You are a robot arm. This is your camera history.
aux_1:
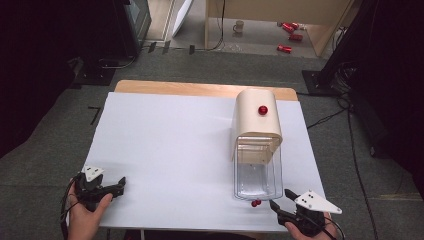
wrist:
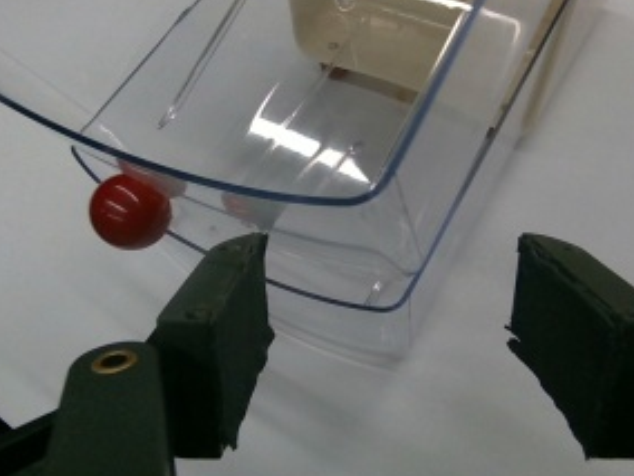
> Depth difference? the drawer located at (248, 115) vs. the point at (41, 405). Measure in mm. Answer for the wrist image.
~78mm
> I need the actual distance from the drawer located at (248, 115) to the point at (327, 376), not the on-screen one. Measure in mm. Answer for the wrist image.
~149mm
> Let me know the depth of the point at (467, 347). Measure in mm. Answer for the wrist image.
~175mm
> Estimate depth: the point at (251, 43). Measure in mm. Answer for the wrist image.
~300mm
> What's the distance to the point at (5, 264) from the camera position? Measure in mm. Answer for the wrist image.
~224mm
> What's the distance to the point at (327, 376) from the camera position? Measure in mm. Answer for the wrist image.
~176mm
